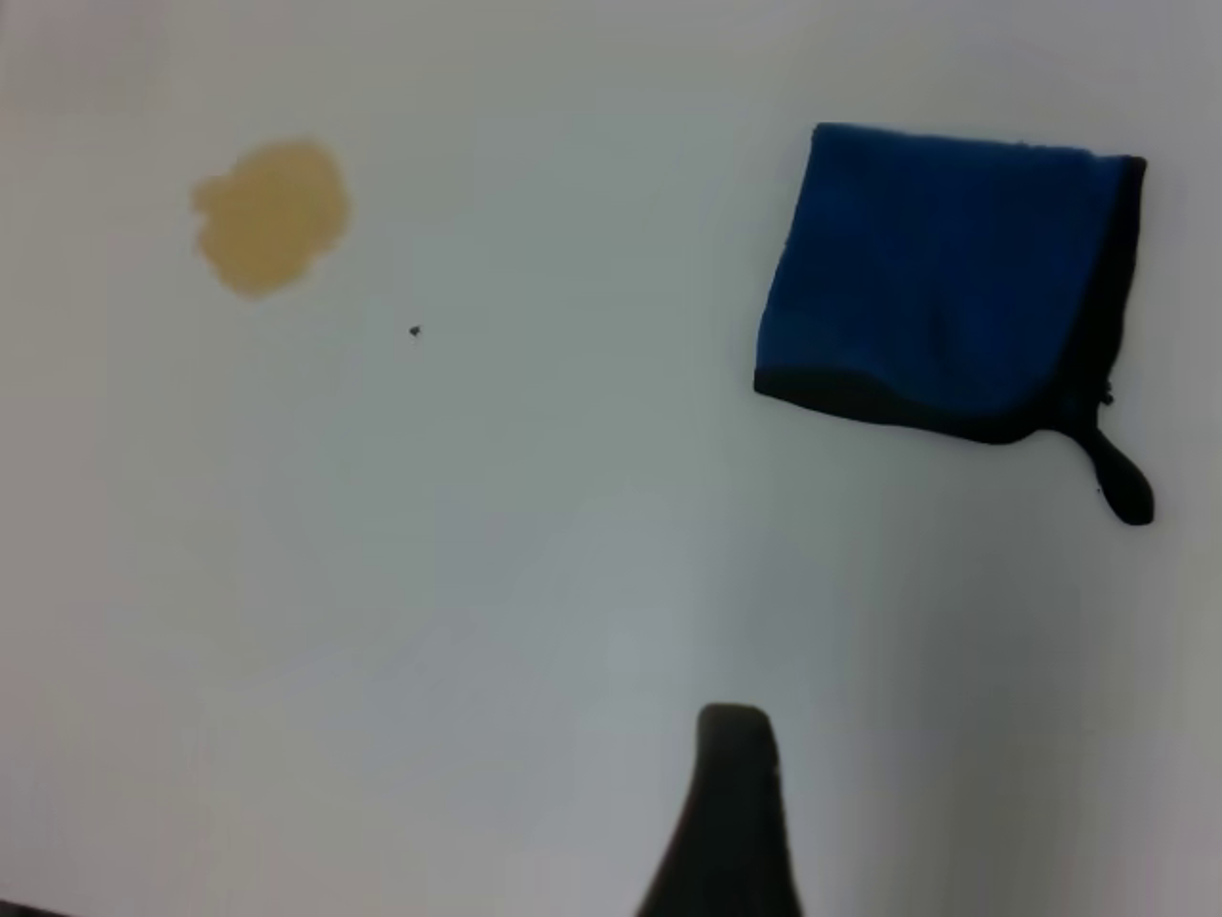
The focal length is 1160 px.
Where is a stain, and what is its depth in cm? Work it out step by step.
Position in the image: (273, 214)
Edges: (206, 257), (340, 175)
Apparent size = √((340 − 206)² + (257 − 175)²) = 157 px
Actual size ≈ 6.2 cm
Depth = focal length × actual size ÷ apparent size = 1160 × 6.2 ÷ 157 = 45.8 cm
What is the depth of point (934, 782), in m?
0.410
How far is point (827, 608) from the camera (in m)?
0.421
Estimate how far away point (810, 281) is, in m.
0.425
